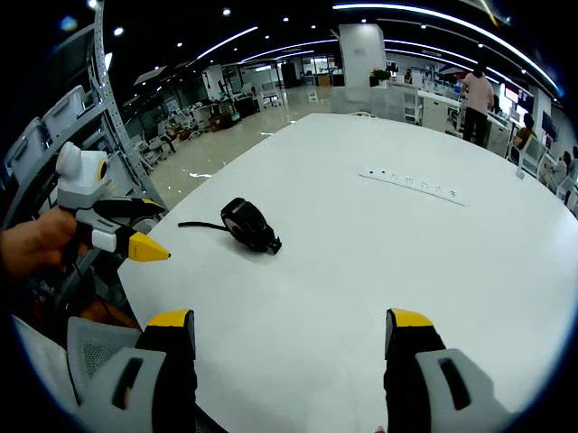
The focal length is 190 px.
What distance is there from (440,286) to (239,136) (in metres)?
3.753

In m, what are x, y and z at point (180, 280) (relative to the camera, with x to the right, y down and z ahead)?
(-0.216, 0.110, 0.311)

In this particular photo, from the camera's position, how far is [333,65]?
4.211m

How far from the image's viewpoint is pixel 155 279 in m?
0.319

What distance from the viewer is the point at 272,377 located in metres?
0.183

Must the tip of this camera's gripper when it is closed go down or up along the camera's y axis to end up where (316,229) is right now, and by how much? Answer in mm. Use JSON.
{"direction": "up", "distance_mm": 50}

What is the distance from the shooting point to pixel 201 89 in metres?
4.433

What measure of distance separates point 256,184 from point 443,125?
325.8cm

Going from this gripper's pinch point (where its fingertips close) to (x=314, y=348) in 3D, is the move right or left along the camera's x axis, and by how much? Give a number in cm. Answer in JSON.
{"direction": "right", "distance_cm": 2.4}

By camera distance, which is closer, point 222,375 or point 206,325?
point 222,375

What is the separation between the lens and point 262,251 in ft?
1.079

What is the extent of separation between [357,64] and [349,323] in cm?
556.4

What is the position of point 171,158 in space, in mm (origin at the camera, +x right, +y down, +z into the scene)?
(-2689, -1433, 3450)

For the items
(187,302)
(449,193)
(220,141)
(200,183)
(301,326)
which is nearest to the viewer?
(301,326)

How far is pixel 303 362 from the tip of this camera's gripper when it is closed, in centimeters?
13.3

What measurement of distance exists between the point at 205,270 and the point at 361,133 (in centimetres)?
69.7

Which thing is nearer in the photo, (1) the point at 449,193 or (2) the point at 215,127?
(1) the point at 449,193

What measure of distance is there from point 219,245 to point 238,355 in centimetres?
21.6

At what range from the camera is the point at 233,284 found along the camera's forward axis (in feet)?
0.958

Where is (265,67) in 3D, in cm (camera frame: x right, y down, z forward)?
(-83.3, -487.4, 447.8)

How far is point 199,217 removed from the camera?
0.437 metres

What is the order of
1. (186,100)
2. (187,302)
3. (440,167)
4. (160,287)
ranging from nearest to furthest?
(187,302) < (160,287) < (440,167) < (186,100)

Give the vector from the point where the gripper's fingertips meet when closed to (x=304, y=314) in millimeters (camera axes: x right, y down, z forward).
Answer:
(13, 64, 116)

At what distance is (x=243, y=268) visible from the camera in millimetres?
313

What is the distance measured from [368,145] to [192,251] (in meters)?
0.600

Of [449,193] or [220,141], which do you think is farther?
[220,141]

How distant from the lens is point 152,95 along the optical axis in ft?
11.560
